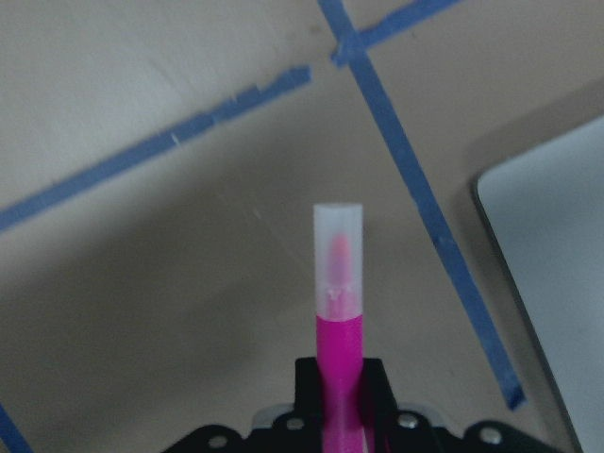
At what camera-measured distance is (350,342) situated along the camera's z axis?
0.141 metres

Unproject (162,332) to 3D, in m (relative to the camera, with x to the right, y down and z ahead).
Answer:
(-0.071, 0.052, 0.218)

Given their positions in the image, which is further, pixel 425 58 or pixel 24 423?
pixel 24 423

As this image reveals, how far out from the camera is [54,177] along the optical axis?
0.675 feet

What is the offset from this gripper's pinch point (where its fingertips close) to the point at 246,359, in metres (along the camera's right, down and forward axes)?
(-0.042, 0.009, 0.061)

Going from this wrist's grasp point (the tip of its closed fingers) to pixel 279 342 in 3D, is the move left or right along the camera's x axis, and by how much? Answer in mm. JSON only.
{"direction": "left", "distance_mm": 25}

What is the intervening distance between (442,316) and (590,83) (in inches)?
5.12

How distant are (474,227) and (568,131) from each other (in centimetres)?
6.1

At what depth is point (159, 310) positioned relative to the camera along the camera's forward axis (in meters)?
0.217

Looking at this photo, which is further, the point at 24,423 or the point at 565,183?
the point at 24,423

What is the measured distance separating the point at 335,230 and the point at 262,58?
0.103 meters

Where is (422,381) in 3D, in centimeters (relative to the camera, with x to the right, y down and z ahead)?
(6.0, 7.9, 22.5)

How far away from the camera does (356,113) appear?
20.4 cm

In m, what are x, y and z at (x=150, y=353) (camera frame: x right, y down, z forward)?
(-0.077, 0.063, 0.220)

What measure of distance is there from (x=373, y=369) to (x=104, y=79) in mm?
171

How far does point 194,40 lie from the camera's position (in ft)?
0.648

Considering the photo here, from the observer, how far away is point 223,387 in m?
0.223

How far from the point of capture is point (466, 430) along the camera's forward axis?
0.105 m

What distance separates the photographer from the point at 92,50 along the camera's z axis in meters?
0.197

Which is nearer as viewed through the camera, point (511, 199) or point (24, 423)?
point (511, 199)

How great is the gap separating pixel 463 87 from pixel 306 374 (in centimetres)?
14.8

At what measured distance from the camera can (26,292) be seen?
21.4 centimetres

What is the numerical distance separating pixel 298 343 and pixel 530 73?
17.0 centimetres

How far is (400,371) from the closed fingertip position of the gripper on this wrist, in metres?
0.075

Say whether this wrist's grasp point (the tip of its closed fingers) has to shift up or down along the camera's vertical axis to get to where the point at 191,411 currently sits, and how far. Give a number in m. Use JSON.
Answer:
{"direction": "down", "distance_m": 0.037}
